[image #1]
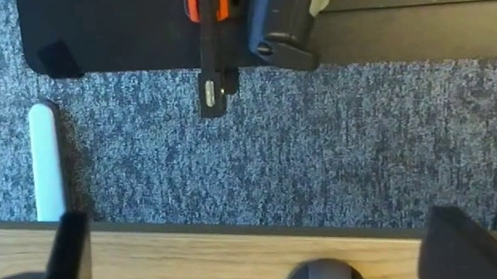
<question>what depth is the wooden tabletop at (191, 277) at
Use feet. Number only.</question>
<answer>1.8</answer>
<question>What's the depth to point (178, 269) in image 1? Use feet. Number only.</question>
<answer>1.8</answer>
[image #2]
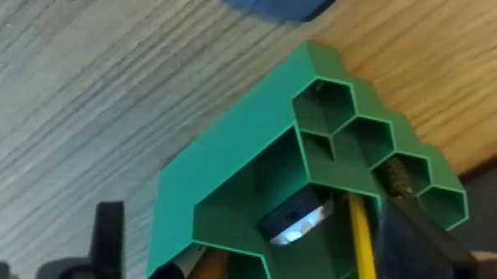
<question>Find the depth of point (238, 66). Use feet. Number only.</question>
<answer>1.0</answer>
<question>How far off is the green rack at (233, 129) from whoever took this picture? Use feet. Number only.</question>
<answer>1.0</answer>
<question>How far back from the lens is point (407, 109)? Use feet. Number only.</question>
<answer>1.0</answer>
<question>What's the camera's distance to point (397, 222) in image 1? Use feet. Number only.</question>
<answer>4.3</answer>
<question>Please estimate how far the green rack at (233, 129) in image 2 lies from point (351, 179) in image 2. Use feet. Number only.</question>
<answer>0.2</answer>
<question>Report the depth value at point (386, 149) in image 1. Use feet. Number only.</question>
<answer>4.2</answer>
